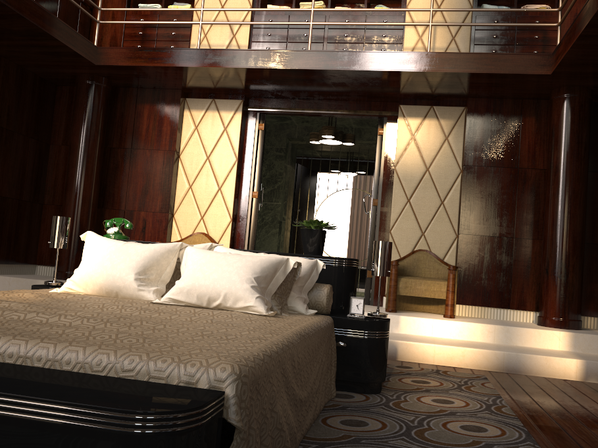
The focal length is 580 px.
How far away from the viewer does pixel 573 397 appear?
10.7ft

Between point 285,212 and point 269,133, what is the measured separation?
1.01 m

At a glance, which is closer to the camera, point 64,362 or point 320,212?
point 64,362

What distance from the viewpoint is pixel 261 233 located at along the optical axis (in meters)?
7.16

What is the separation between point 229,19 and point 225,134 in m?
1.15

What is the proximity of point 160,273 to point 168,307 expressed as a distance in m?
0.41

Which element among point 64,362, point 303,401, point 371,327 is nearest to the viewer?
point 64,362

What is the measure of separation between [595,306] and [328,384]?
324 centimetres

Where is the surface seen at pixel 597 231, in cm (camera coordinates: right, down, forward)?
(250, 7, 489)

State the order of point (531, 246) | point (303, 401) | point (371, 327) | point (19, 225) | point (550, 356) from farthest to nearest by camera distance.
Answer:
point (19, 225), point (531, 246), point (550, 356), point (371, 327), point (303, 401)

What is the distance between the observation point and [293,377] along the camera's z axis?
180cm

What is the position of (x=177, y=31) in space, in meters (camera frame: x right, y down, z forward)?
(-1.23, -1.96, 5.91)

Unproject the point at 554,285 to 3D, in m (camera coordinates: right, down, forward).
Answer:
(2.01, 0.48, 4.59)

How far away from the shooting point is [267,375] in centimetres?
147

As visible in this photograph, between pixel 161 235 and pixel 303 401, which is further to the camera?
pixel 161 235

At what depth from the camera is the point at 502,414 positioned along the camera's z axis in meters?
2.64

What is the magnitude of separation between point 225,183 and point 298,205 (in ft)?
6.41

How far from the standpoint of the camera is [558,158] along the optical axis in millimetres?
4674

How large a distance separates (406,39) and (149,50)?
2.34 metres

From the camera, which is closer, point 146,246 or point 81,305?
point 81,305

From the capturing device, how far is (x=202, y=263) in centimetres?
253

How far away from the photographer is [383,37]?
5.52 metres

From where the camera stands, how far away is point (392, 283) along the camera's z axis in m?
4.76
